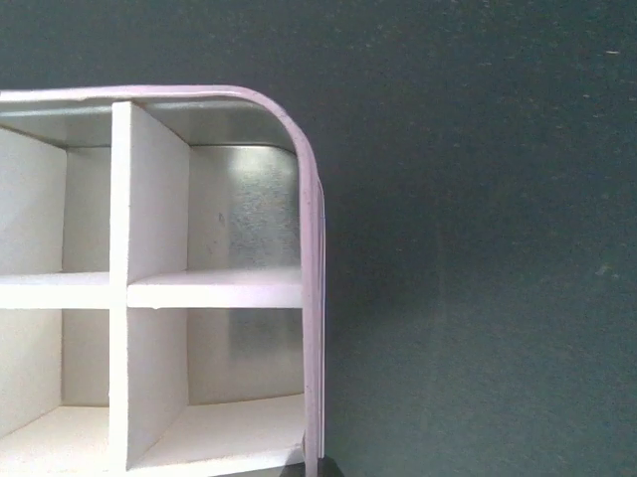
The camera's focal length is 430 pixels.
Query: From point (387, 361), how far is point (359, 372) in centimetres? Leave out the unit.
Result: 1
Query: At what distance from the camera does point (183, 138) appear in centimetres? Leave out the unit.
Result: 14
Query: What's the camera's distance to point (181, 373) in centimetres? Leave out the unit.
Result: 14
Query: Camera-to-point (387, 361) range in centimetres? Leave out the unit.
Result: 14
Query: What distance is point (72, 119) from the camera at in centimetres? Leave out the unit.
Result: 12
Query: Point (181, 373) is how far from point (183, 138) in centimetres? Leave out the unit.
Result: 8
